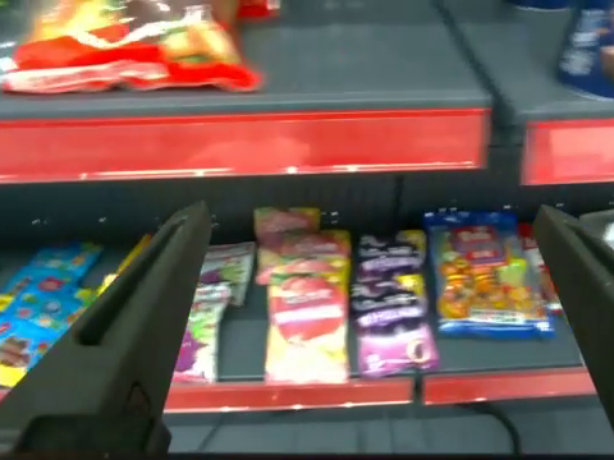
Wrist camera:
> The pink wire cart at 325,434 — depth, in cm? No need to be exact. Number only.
not in the image
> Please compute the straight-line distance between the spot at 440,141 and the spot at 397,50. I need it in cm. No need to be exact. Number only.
10
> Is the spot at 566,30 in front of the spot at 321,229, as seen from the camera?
yes
